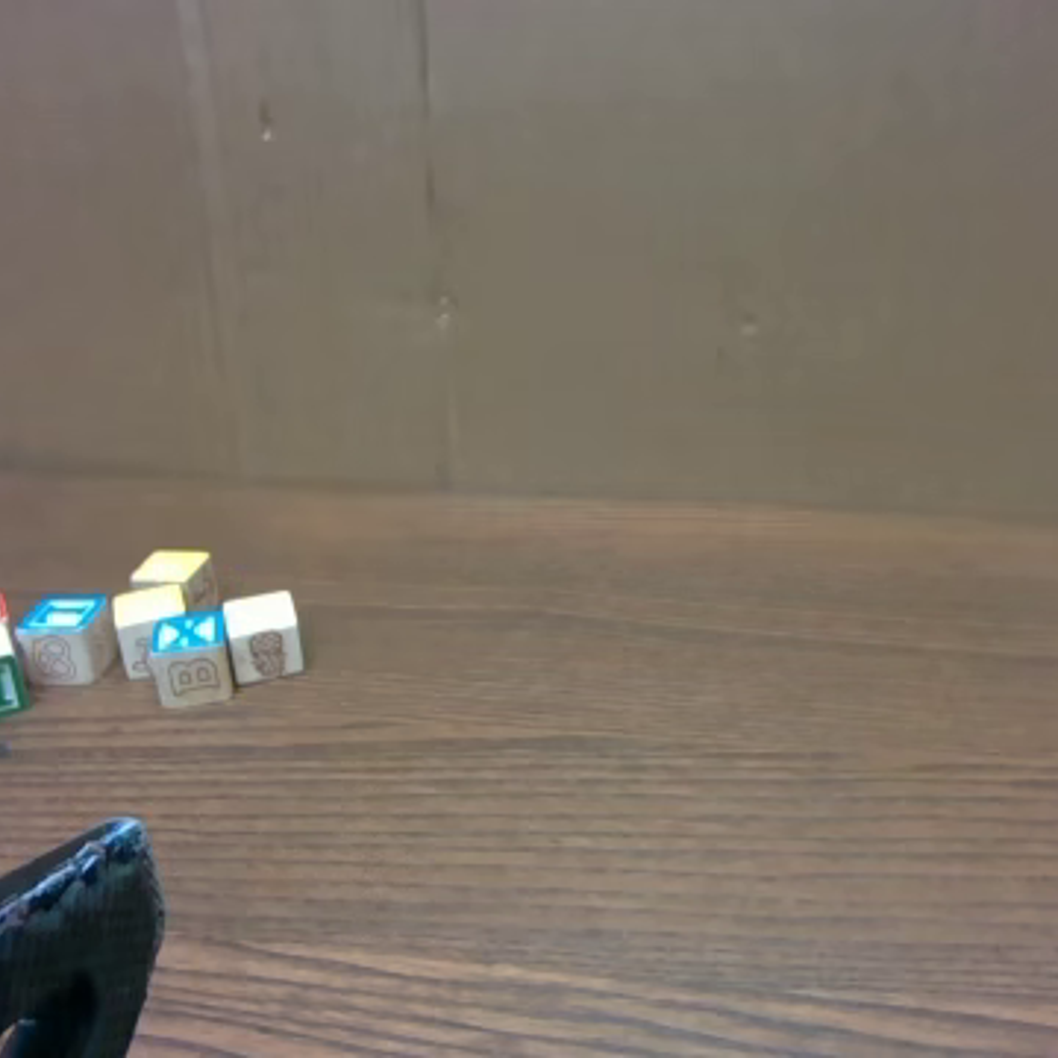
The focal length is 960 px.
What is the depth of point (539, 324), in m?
0.591
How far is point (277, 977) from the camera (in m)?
0.299
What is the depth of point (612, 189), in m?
0.553
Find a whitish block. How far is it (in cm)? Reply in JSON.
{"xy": [260, 618], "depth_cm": 43.7}
